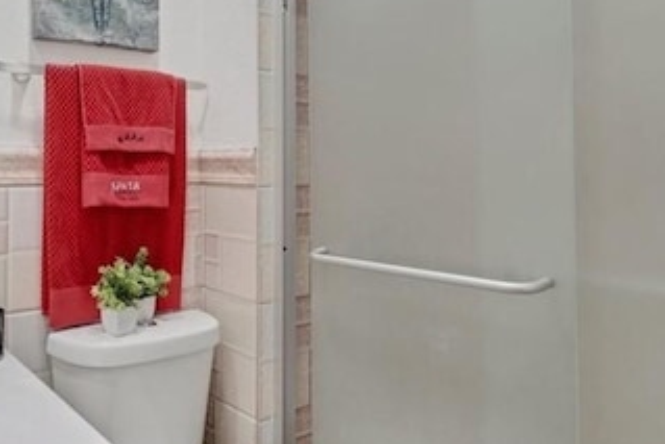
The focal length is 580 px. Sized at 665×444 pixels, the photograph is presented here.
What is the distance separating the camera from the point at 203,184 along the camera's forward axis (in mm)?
1620

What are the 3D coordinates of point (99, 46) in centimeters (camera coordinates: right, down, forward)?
(-60, -45, 140)

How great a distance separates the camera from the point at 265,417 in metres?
1.52

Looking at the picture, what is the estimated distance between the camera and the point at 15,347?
4.12ft

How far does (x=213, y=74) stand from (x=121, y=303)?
69 centimetres

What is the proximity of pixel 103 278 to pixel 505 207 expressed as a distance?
878 mm

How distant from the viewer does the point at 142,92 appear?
1.42 m

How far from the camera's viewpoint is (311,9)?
4.82 ft

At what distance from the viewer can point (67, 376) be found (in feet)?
4.06

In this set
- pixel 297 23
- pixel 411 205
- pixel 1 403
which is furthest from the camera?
pixel 297 23

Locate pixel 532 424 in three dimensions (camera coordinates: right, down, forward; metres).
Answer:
(0.35, 0.37, 1.18)

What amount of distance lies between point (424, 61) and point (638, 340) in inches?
25.2

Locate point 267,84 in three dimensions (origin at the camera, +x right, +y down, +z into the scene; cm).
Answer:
(-18, -36, 151)

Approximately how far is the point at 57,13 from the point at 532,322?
4.06 ft

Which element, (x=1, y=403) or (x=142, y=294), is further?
(x=142, y=294)

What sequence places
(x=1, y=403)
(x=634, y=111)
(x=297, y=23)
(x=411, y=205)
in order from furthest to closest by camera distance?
(x=297, y=23) → (x=411, y=205) → (x=634, y=111) → (x=1, y=403)

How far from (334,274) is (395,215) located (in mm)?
226

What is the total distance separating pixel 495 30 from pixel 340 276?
625 mm

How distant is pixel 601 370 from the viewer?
3.82ft

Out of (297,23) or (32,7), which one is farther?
(297,23)

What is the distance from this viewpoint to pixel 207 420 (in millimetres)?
1651

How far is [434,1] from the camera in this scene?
125cm
